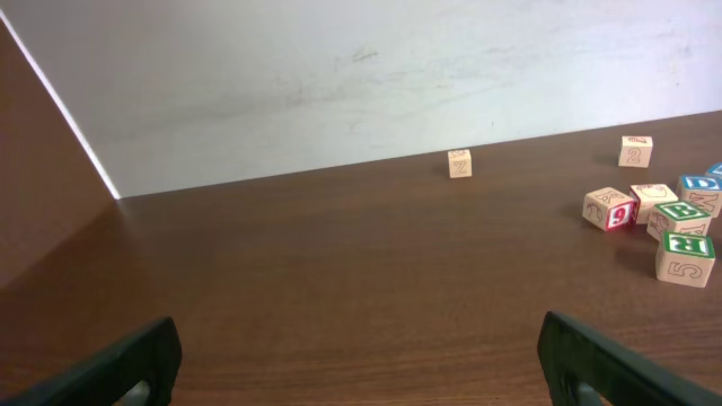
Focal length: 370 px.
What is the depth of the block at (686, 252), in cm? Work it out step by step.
True span ≈ 4.0 cm
Endpoints: (681, 283), (689, 234)
Span in the image = √((689 − 681)² + (283 − 234)²) = 50 px
Distance = focal length × true span / span in the image = 370 × 4.0 / 50 = 29.6 cm
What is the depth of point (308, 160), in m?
0.650
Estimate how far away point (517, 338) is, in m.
0.275
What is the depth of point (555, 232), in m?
0.371
